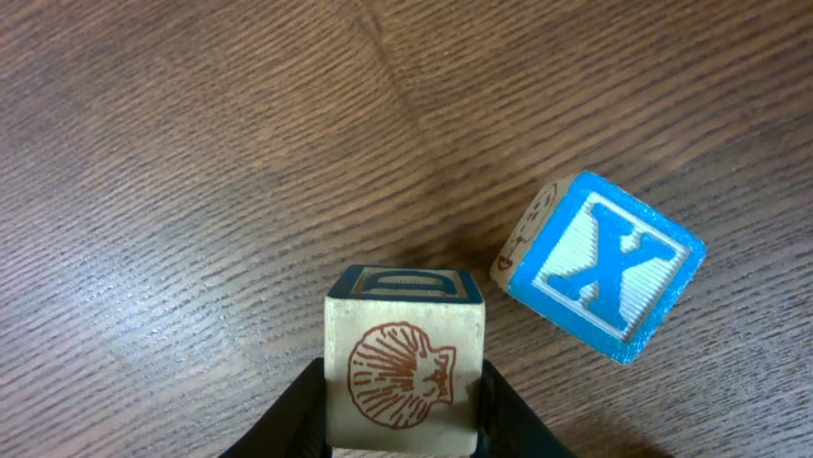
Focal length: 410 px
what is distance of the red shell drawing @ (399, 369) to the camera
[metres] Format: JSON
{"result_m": 0.077}
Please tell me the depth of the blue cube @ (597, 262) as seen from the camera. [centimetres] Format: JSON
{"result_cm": 8.2}
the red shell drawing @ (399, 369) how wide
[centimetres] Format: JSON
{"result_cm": 1.9}
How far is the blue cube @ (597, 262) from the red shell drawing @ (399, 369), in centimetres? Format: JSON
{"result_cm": 4.4}
